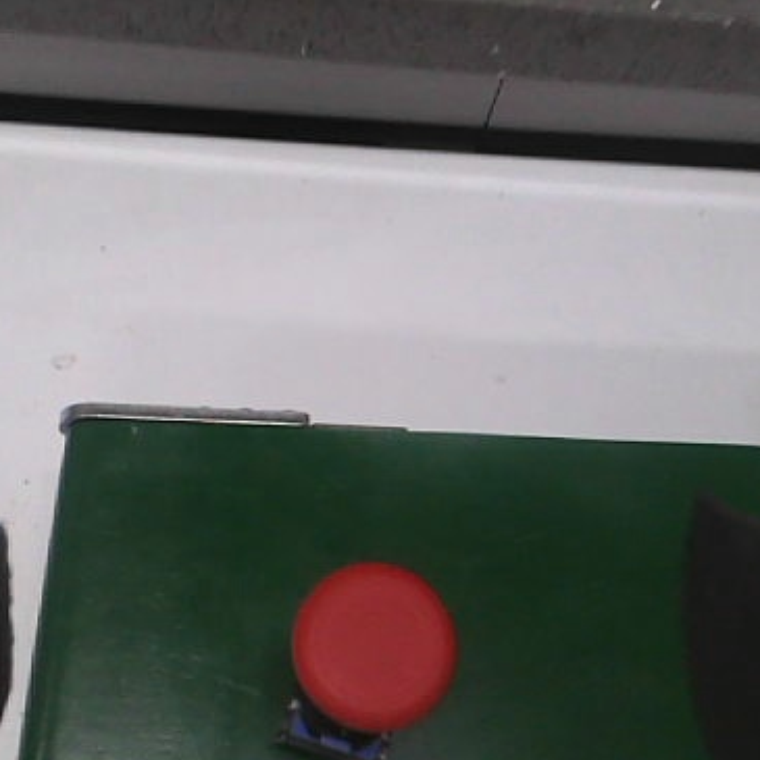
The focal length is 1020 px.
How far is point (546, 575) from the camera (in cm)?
32.3
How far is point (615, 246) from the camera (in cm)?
46.9
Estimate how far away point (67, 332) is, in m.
0.417
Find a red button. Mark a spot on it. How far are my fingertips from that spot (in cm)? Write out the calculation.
Where the fingertips would meet: pixel (346, 645), depth: about 11.6 cm
Red button: pixel (373, 636), depth: about 24.7 cm
Forward = object depth - fingertip depth = 24.7 - 11.6 = 13.1 cm
Right of the fingertips: about 0.6 cm
Down from the fingertips: about 3.5 cm
Straight-line distance = sqrt(forward^2 + right^2 + down^2) = sqrt(13.1^2 + 0.6^2 + 3.5^2) = 13.6 cm
